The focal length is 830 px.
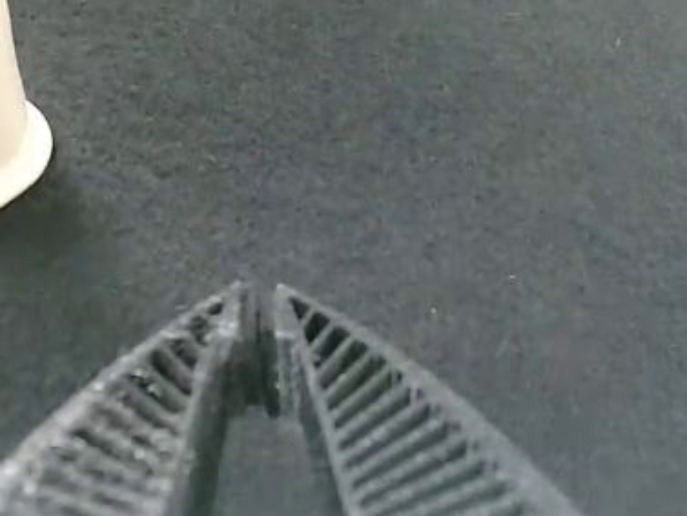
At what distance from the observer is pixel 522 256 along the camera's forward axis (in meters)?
0.21

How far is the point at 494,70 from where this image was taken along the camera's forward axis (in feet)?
0.81

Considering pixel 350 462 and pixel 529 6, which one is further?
pixel 529 6

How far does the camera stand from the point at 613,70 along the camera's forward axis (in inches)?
9.92

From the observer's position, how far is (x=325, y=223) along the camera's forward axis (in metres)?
0.21

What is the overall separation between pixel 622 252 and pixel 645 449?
52 millimetres

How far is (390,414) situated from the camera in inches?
4.16

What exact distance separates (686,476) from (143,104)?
0.16 metres

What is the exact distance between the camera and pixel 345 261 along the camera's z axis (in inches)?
8.09

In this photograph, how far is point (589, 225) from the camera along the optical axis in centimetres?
22.1

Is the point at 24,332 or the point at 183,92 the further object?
the point at 183,92

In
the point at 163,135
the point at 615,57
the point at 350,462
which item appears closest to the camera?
the point at 350,462

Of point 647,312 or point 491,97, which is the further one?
point 491,97

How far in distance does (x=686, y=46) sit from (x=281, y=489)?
188mm

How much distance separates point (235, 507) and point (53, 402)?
4.5 cm

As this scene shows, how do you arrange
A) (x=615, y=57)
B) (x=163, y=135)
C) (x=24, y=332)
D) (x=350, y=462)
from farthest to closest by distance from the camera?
(x=615, y=57) > (x=163, y=135) > (x=24, y=332) > (x=350, y=462)

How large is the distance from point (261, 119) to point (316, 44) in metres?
0.03

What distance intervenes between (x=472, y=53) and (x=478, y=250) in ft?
0.23

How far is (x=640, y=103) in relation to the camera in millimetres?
247

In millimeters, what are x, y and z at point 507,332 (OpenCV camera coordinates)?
(39, 18, 201)

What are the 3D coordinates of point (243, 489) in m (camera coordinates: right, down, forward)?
(-0.021, 0.048, 0.175)

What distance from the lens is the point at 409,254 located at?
0.21 m

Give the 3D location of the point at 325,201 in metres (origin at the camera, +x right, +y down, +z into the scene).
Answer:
(-0.005, -0.015, 0.213)
